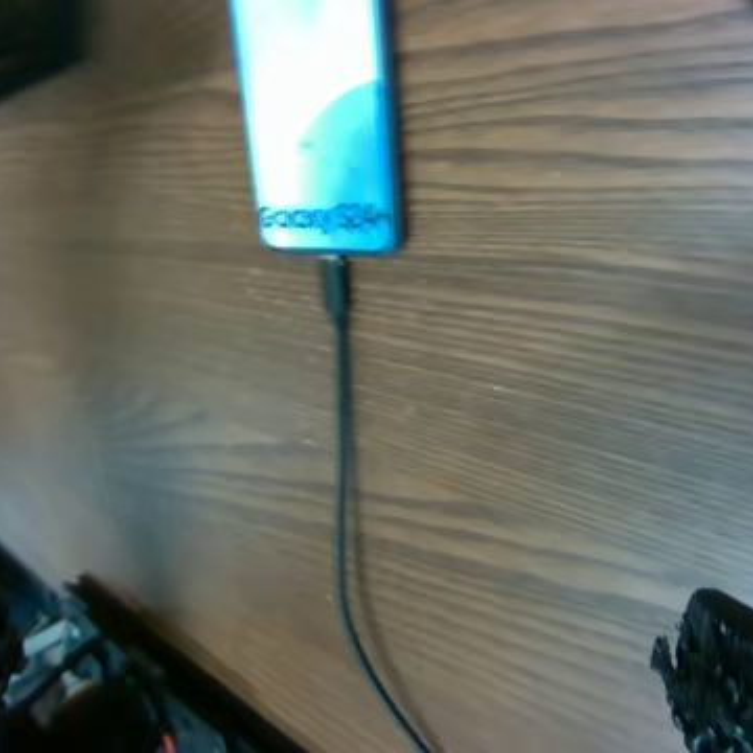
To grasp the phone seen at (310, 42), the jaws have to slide left.
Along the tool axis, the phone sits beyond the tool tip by 19 centimetres.
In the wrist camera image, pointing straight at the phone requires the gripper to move up.
